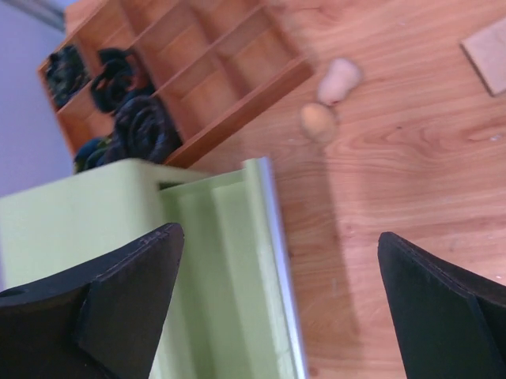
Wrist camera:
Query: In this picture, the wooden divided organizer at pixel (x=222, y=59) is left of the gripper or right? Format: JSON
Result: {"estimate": "left"}
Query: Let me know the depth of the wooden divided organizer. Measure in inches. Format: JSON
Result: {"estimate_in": 17.2}
